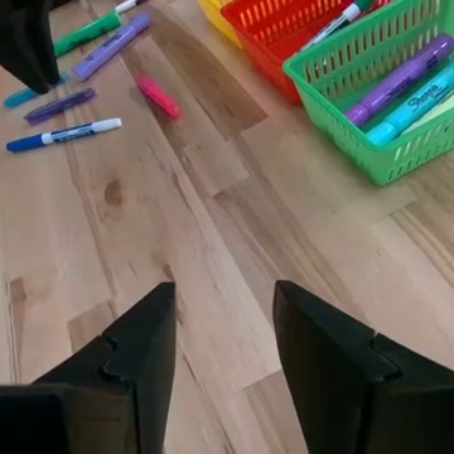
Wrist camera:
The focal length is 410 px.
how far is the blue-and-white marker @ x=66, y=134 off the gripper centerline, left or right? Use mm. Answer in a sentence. Lining my fingers up with the blue-and-white marker @ x=66, y=134 takes a sideways move of 141 millimetres to the left.
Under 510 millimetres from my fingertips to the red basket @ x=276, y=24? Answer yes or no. Yes
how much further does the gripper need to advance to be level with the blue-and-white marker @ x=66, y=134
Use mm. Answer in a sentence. In the gripper's forward direction, the gap from the tips to the blue-and-white marker @ x=66, y=134 measures 338 millimetres.
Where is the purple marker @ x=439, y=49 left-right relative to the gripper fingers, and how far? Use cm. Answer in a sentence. Measured sideways from the fingers, the position of the purple marker @ x=439, y=49 is 18.0 centimetres to the right.
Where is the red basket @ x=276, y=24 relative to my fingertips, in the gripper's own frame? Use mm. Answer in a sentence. In the end effector's frame, the offset from the fingertips to the red basket @ x=276, y=24 is 73 millimetres to the right, 100 millimetres up and 339 millimetres forward.
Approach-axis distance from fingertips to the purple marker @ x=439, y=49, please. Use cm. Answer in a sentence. Looking down the gripper's axis, the fingertips are behind the purple marker @ x=439, y=49 by 24.1 centimetres.
